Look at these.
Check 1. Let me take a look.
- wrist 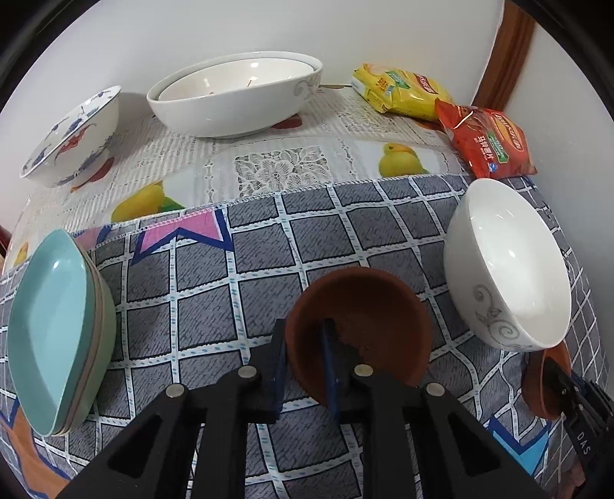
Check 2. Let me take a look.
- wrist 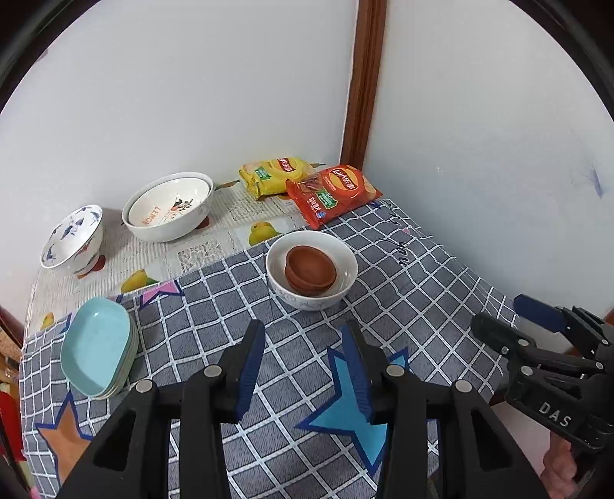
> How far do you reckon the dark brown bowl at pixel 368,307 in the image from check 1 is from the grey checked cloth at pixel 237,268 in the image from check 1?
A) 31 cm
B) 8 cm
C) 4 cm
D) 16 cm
B
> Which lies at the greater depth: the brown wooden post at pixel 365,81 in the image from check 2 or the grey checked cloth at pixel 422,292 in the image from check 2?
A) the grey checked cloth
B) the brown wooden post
B
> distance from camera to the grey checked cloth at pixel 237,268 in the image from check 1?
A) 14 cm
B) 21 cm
A
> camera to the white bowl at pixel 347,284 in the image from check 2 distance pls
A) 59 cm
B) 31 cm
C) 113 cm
B
